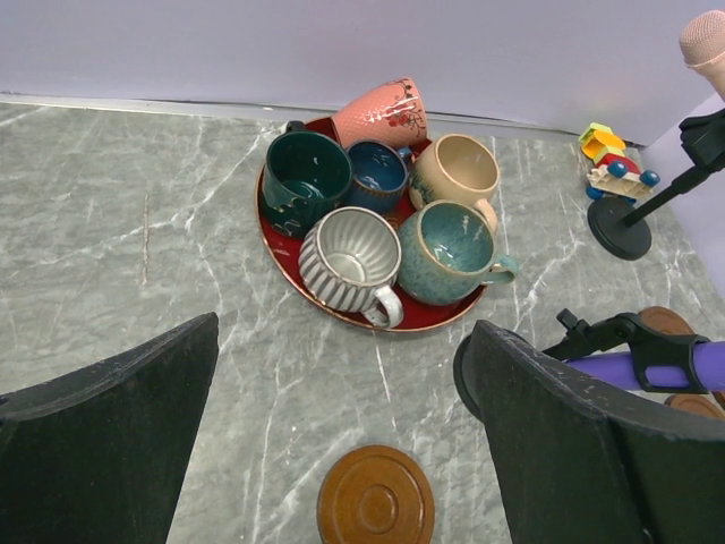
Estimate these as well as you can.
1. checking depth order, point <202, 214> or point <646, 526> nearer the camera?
point <646, 526>
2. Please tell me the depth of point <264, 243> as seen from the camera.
approx. 468 mm
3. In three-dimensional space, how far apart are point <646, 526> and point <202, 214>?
approx. 482 mm
